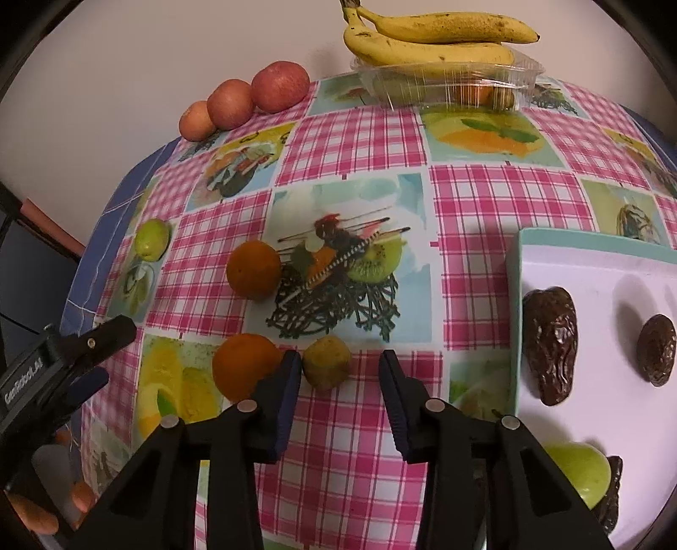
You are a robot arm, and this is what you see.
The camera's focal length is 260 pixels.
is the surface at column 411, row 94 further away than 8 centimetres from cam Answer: Yes
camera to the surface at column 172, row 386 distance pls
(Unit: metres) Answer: 0.16 metres
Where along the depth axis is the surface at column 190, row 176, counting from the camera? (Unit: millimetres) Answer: 275 millimetres
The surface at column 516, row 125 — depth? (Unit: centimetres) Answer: 16 centimetres
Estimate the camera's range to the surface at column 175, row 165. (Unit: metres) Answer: 0.32 metres
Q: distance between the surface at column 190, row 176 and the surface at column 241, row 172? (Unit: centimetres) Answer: 11 centimetres
